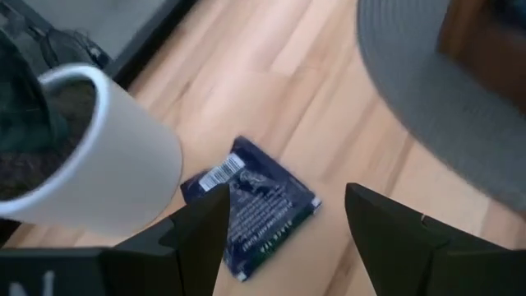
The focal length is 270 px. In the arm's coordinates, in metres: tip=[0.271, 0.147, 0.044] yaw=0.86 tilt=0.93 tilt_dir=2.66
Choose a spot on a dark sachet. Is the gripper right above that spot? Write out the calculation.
Dark sachet: pixel (273, 201)
Spot straight below the gripper: (310, 229)
Gap right in the image ≈ -0.019 m
Gap up in the image ≈ 0.016 m
Image right, in the arm's axes = (cos(yaw), sin(yaw)) = (cos(0.86), sin(0.86)) = (0.652, 0.758)
Image up, in the arm's axes = (-sin(yaw), cos(yaw)) = (-0.758, 0.652)
Move = gap right * image right + gap up * image up = -0.019 * (0.652, 0.758) + 0.016 * (-0.758, 0.652) = (-0.025, -0.004) m
New position = tip + move = (0.271, 0.147) + (-0.025, -0.004) = (0.246, 0.143) m
Distance to move = sqrt((-0.025)^2 + (-0.004)^2) = 0.025 m
Lined up (within 0.02 m)? 0.025 >= 0.02, so no
